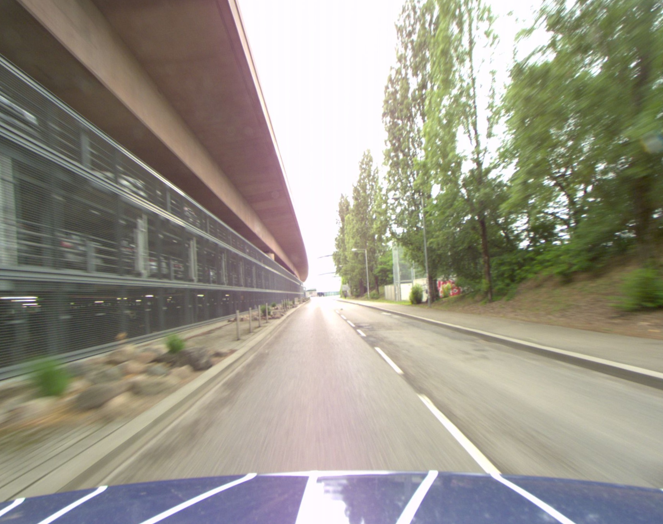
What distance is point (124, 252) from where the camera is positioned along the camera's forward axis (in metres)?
10.0

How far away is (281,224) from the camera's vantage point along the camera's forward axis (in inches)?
1774

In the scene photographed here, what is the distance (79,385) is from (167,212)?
922 cm

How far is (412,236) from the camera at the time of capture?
32.9 m

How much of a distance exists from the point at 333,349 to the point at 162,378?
16.6 ft

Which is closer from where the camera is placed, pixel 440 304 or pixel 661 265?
pixel 661 265

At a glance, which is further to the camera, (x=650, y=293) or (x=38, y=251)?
(x=650, y=293)

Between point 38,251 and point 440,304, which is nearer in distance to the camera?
point 38,251

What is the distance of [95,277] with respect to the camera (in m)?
8.81

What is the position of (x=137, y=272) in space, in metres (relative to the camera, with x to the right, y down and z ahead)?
(-6.22, 0.33, 10.93)

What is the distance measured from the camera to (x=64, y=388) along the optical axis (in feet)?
15.2

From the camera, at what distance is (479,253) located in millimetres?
25642

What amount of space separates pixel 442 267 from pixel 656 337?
59.0 feet

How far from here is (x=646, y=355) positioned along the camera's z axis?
291 inches

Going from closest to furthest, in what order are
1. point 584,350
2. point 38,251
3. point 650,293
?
1. point 38,251
2. point 584,350
3. point 650,293

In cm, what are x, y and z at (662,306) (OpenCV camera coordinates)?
(955, 134, 1064)

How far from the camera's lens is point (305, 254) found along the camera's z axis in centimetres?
7875

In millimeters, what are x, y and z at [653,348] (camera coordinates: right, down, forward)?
(7267, 1982, 8224)

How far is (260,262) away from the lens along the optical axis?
33.3 m

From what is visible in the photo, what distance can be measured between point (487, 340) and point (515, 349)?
57.4 inches

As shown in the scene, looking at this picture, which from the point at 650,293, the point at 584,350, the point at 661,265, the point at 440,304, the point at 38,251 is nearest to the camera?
the point at 38,251

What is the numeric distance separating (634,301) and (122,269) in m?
15.4

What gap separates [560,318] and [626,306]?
226cm
